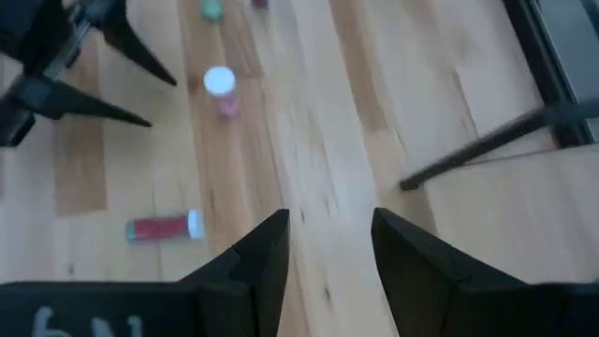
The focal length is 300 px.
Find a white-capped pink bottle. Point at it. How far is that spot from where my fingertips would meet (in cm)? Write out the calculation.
Where the fingertips would meet: pixel (332, 221), depth ≈ 10.9 cm
White-capped pink bottle: pixel (219, 80), depth ≈ 26.1 cm
Forward = object depth − fingertip depth = 26.1 − 10.9 = 15.2 cm
Right of the fingertips ≈ -8.2 cm
Down from the fingertips ≈ -9.5 cm
Distance = √(forward² + right² + down²) = √(15.2² + (-8.2)² + (-9.5)²) = 19.7 cm
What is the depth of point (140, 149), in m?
0.303
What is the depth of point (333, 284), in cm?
28.7
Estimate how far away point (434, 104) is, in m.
0.344
